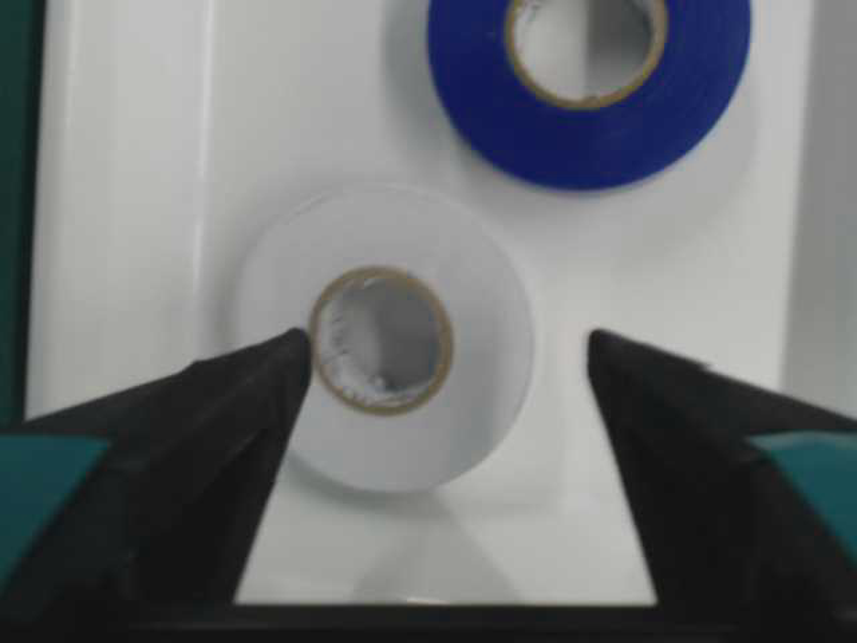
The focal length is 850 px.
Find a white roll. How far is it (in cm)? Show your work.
Pixel: (411, 304)
Edge pixels: (322, 197), (457, 474)
Size in the image = √((457 − 322)² + (474 − 197)²) = 308 px
Real size ≈ 7.6 cm
Distance = focal length × real size / size in the image = 850 × 7.6 / 308 = 21.0 cm
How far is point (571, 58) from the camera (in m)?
0.215
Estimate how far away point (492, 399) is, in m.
0.209
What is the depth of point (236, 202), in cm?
23.4
